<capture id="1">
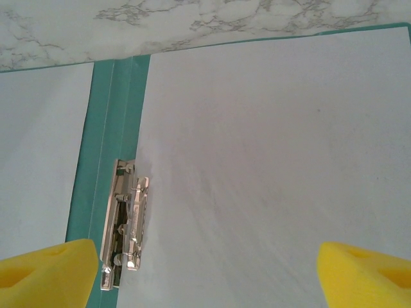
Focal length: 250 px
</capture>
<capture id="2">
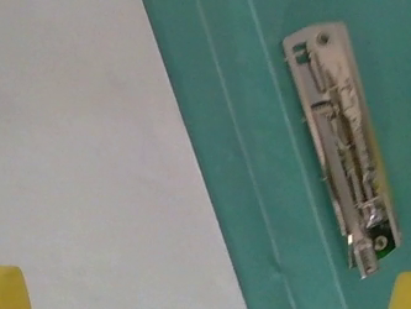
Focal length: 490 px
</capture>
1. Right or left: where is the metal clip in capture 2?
Right
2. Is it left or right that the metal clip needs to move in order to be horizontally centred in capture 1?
Right
